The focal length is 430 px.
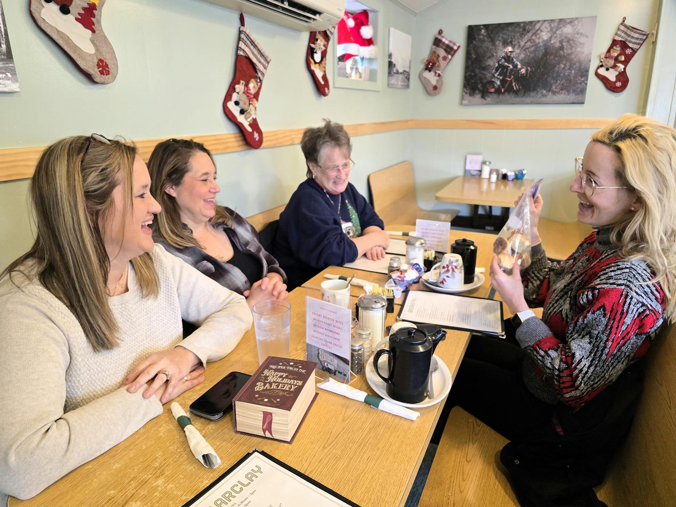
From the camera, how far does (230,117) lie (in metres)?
2.09

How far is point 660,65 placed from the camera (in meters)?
3.51

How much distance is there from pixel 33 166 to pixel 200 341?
0.85 meters

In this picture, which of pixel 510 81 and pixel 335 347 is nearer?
pixel 335 347

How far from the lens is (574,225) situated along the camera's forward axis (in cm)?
371

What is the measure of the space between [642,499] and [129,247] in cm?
131

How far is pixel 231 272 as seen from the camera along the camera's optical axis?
1676mm

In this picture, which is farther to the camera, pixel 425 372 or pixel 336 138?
pixel 336 138

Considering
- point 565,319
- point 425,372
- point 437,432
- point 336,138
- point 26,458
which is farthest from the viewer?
point 336,138

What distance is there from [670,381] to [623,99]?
12.1 ft

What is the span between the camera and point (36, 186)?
0.90m

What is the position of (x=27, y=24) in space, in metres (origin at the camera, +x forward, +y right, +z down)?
(1.30, -0.95, -0.70)

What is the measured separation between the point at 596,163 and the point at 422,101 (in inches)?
137

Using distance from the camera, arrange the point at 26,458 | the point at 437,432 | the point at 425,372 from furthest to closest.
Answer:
the point at 437,432 > the point at 425,372 > the point at 26,458

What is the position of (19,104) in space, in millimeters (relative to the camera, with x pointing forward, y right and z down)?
(1318, -989, -461)

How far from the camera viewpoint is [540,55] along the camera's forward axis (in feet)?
12.7

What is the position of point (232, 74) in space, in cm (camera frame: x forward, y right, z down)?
(209, -52, -88)

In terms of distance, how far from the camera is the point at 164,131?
5.87ft

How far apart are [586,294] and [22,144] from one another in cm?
171

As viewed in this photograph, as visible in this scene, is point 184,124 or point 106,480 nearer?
point 106,480

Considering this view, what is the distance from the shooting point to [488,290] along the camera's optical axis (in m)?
1.56

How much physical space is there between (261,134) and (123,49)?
808mm

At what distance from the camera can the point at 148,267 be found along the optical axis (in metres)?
1.14
